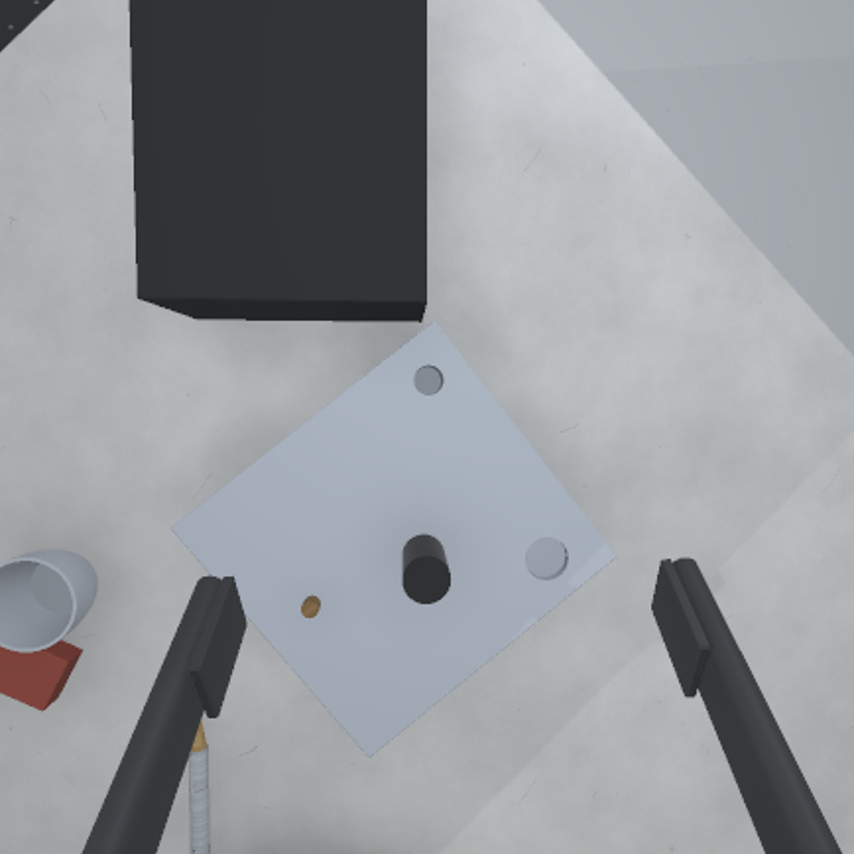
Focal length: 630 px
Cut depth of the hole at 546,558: 6 mm
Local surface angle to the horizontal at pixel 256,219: 0°
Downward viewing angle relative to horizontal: 86°
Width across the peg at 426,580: 22 mm
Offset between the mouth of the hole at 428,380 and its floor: 24 mm
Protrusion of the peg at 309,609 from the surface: 9 mm
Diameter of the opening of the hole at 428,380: 15 mm
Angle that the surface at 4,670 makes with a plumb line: 90°
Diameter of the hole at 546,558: 23 mm
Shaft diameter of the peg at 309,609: 9 mm
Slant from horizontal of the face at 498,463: 0°
